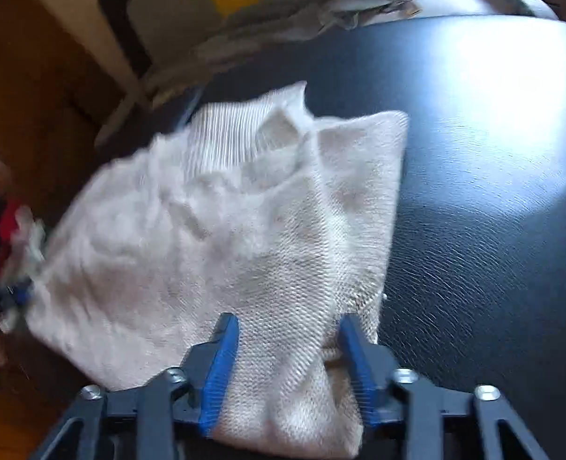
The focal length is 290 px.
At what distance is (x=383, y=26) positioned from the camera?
311mm

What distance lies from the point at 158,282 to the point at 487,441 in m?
0.19

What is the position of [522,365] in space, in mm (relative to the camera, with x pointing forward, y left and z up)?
(94, -119, -66)

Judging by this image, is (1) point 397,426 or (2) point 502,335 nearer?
(1) point 397,426

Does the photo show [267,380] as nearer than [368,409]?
No

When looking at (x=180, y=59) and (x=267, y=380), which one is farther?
(x=180, y=59)

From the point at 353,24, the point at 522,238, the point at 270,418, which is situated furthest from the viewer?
the point at 353,24

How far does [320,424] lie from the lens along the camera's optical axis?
0.312ft

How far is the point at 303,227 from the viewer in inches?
5.99

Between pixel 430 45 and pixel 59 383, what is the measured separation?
0.58 metres

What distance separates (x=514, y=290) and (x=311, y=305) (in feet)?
0.37

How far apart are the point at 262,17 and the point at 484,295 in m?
0.89

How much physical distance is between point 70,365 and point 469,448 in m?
0.35

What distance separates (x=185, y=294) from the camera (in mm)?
169

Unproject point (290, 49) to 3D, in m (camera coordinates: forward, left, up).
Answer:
(0.385, -0.010, 0.280)

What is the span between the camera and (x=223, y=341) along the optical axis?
9.5 cm

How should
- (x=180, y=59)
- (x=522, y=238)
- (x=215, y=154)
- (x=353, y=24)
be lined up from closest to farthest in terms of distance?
(x=522, y=238), (x=215, y=154), (x=353, y=24), (x=180, y=59)

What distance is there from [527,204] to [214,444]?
0.810 ft

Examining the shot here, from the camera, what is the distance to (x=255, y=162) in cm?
21.2

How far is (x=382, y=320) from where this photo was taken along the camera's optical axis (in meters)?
0.14

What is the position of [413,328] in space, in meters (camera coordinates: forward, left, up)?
(0.134, -0.068, -0.051)

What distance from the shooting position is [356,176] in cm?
16.6

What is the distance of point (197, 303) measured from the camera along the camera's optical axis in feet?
0.53
